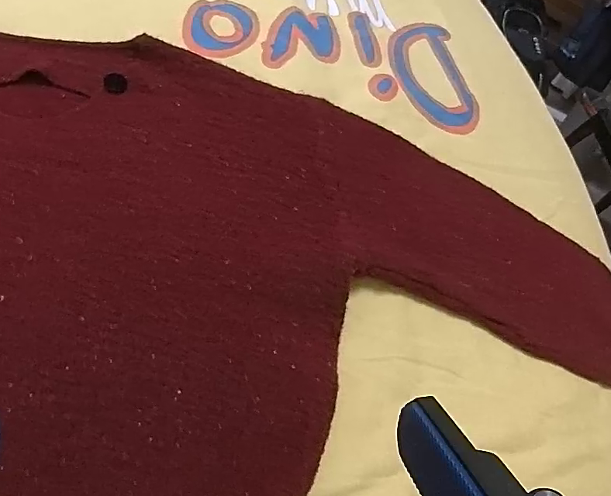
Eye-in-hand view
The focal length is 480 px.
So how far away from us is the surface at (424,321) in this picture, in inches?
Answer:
14.5 inches.
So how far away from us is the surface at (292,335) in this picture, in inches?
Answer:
12.5 inches.
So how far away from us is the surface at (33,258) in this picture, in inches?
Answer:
11.0 inches.
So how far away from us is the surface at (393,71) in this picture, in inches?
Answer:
20.6 inches.
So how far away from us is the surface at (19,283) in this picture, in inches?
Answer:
10.5 inches.
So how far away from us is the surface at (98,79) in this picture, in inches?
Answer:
14.3 inches.
